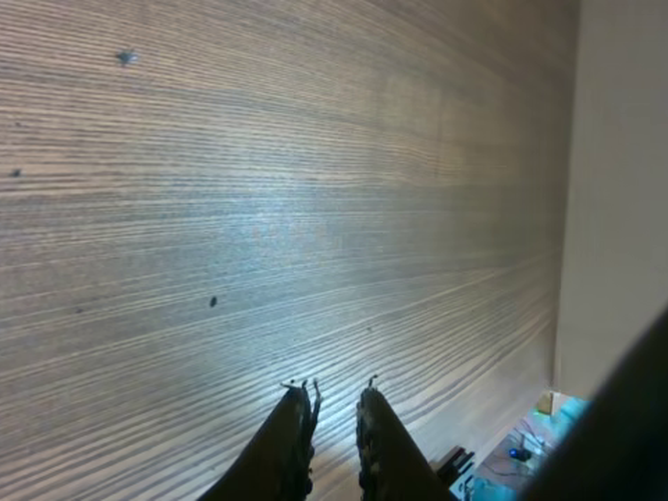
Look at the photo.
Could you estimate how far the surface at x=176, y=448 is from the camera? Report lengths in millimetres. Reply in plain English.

Looking through the camera, the surface at x=176, y=448 is about 277 millimetres away.

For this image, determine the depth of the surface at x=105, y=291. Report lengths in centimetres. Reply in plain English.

The surface at x=105, y=291 is at a depth of 24 centimetres.

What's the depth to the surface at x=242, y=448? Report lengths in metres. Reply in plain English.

In this image, the depth of the surface at x=242, y=448 is roughly 0.32 metres.

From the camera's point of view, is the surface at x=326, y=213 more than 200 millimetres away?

yep

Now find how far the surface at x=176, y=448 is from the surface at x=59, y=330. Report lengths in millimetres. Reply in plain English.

The surface at x=59, y=330 and the surface at x=176, y=448 are 106 millimetres apart.

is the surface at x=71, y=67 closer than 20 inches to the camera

yep

